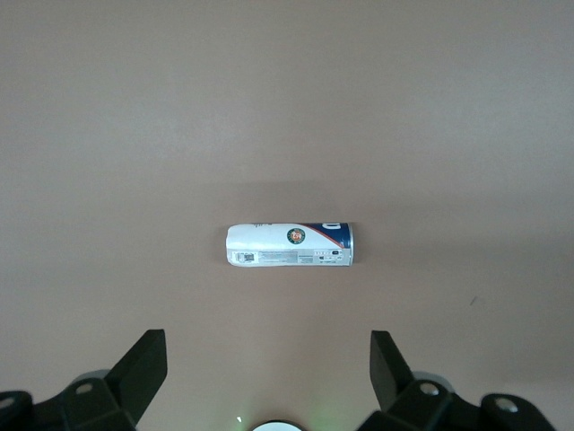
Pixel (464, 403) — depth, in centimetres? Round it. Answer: 11
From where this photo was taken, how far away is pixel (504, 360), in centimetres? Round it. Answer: 68
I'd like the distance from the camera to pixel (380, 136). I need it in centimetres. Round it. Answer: 61
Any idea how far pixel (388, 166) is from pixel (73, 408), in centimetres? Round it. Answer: 59
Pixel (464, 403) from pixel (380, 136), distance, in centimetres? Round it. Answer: 56
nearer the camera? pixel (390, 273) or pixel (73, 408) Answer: pixel (73, 408)
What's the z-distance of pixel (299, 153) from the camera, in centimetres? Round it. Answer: 62
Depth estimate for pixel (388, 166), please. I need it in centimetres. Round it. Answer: 62
